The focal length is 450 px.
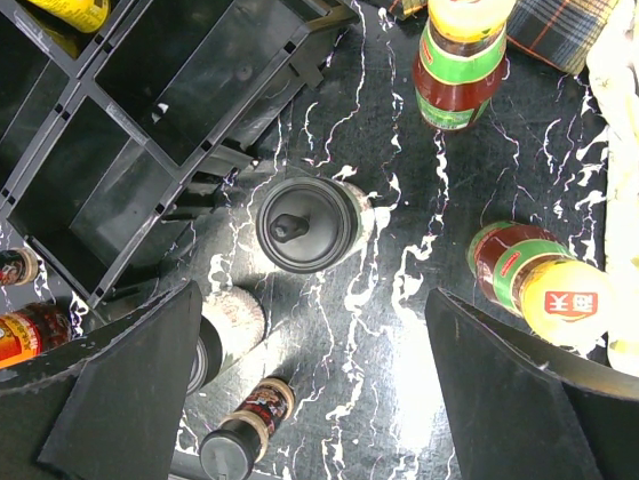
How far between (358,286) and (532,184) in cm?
15.9

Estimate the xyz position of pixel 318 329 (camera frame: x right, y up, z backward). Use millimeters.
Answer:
(-1, -79, -396)

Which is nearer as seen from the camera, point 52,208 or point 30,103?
point 52,208

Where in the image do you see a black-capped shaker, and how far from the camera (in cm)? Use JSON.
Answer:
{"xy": [308, 225], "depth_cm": 27.3}

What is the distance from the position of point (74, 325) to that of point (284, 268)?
0.985ft

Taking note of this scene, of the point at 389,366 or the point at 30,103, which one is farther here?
the point at 30,103

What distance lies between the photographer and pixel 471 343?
0.106 metres

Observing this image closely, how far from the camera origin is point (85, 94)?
0.343 m

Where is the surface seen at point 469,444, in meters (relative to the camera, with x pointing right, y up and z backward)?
(0.036, -0.049, -0.107)

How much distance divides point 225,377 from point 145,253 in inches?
5.52

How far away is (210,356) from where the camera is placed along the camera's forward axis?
12.28 inches

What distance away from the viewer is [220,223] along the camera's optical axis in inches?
16.21

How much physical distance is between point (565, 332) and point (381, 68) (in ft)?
0.872

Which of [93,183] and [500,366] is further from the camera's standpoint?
[93,183]

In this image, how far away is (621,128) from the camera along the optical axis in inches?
12.08

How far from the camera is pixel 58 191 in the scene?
401mm

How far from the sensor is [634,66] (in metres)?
0.294

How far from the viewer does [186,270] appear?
0.424m
